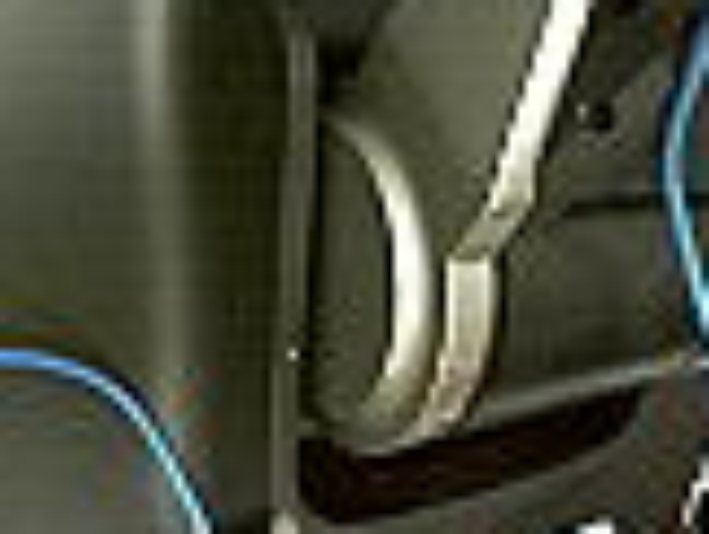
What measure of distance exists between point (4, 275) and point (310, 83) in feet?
0.367

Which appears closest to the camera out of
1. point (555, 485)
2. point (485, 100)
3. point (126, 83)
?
point (485, 100)

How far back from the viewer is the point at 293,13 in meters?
0.248

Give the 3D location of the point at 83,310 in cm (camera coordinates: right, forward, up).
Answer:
(-8.8, 26.0, -1.4)

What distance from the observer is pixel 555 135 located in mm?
209

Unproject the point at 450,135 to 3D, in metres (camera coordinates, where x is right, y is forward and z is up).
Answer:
(0.027, 0.219, 0.037)

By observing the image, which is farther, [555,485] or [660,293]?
[555,485]

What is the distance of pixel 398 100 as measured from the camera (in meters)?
0.236

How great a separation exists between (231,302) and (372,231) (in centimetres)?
6.0

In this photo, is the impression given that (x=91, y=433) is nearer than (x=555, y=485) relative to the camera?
Yes

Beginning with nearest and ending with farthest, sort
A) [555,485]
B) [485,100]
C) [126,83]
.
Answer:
1. [485,100]
2. [126,83]
3. [555,485]

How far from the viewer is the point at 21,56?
9.50 inches

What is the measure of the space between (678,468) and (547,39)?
33.0 centimetres

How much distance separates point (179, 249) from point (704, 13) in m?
0.176

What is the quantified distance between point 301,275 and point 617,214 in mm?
104

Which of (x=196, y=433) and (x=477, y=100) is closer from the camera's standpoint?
(x=477, y=100)

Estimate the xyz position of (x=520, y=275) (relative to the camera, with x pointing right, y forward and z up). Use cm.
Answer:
(4.9, 23.2, -0.3)

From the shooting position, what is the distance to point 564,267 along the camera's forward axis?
0.790 ft

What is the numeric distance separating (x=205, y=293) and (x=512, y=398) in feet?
0.354

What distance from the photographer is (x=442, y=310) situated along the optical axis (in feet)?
0.737

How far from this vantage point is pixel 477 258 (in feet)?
0.735

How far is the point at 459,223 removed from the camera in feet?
0.711

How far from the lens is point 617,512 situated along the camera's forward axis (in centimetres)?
41.9
